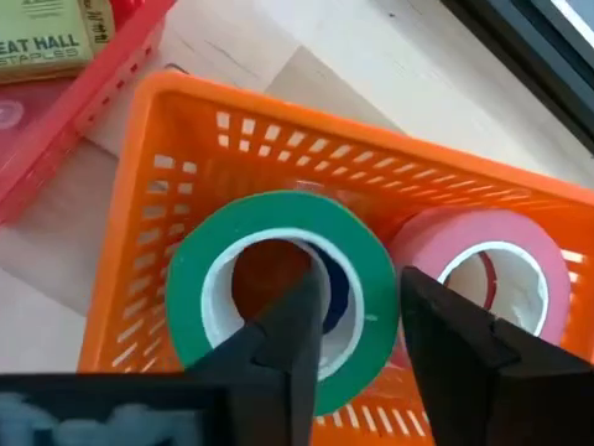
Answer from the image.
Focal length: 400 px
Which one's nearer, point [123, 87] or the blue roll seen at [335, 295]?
blue roll seen at [335, 295]

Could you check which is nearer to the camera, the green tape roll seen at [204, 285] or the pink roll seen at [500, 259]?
green tape roll

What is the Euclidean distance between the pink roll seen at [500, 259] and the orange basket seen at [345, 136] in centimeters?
6.8

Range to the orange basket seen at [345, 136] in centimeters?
10.8

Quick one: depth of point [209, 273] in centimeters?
10.2

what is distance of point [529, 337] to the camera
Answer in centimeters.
6.5

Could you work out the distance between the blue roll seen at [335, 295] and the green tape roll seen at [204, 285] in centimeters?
3.5

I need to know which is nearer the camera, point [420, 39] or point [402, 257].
point [402, 257]

